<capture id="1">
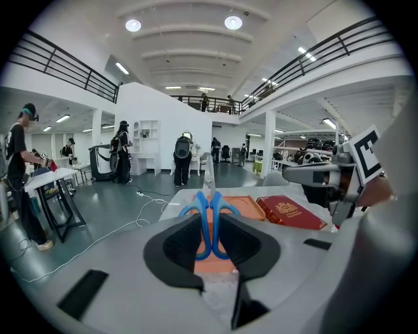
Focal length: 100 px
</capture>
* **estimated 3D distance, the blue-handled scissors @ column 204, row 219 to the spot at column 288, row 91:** 334 cm.
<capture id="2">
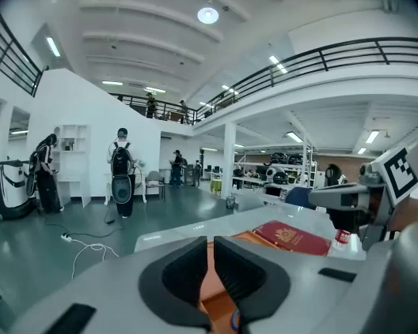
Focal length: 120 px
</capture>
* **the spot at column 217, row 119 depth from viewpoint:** 400 cm.
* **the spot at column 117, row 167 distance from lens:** 161 cm.
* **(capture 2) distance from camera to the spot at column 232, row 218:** 62 cm.
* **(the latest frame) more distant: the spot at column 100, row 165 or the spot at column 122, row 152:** The spot at column 100, row 165.
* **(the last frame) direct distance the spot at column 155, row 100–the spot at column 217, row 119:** 274 cm.
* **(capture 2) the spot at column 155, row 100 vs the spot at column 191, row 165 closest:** The spot at column 155, row 100.
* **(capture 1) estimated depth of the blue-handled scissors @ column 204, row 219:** 10 cm.
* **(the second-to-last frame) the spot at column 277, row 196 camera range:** 43 cm.
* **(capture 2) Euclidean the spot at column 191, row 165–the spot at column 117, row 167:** 441 cm.
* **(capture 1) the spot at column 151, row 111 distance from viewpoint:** 293 cm.
